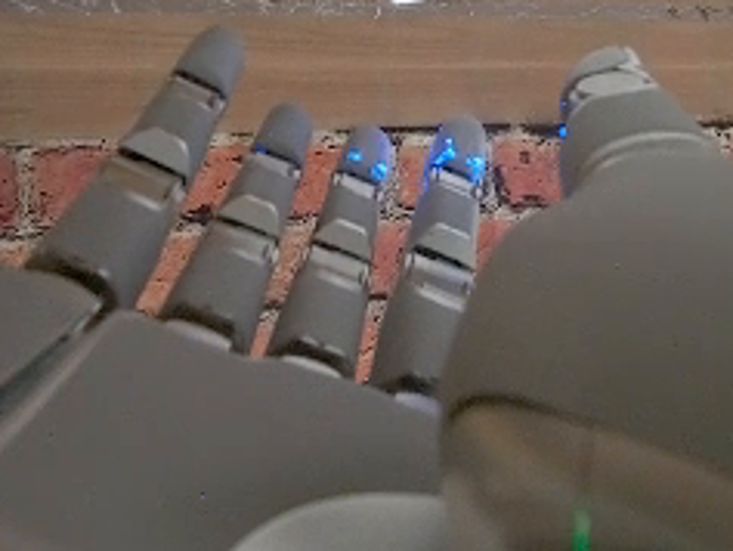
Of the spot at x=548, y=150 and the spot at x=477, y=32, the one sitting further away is the spot at x=548, y=150.
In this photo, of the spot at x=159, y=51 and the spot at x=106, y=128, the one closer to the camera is the spot at x=159, y=51.
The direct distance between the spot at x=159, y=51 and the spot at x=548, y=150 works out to 0.423m.
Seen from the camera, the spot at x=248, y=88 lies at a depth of 0.436m.
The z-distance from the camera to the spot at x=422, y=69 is 0.435m.
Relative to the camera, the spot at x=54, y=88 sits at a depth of 0.395m.
